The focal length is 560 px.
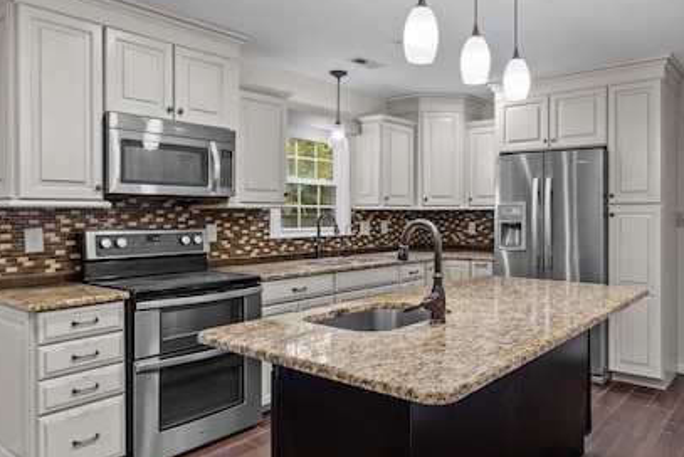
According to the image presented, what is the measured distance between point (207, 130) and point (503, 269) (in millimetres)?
2522

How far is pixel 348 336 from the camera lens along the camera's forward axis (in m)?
1.80

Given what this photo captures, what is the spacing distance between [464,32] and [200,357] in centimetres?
244

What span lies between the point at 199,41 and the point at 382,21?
3.59 feet

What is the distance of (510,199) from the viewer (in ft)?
14.4

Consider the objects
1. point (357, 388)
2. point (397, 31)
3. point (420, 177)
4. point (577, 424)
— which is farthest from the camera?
point (420, 177)

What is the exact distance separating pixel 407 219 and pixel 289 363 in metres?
4.18

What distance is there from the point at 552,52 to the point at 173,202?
273 cm

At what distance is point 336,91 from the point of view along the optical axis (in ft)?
16.0

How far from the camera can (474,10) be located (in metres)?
2.82

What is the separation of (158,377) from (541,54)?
314 cm

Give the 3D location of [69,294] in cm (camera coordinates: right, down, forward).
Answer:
(-128, 31, 279)

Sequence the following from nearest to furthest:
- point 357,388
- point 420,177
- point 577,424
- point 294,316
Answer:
point 357,388, point 294,316, point 577,424, point 420,177

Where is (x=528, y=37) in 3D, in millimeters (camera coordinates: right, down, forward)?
(1188, -1213, 3425)

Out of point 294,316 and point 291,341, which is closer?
point 291,341

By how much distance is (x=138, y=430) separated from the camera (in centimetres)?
284

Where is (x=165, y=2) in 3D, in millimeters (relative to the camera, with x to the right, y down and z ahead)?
(-940, -1219, 3069)

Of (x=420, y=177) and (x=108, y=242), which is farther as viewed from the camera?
(x=420, y=177)

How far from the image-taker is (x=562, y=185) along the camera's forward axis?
4.11 m

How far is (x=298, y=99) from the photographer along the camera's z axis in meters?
4.59

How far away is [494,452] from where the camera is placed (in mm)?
1999

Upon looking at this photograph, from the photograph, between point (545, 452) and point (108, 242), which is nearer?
point (545, 452)

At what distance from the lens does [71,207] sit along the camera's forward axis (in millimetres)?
3058
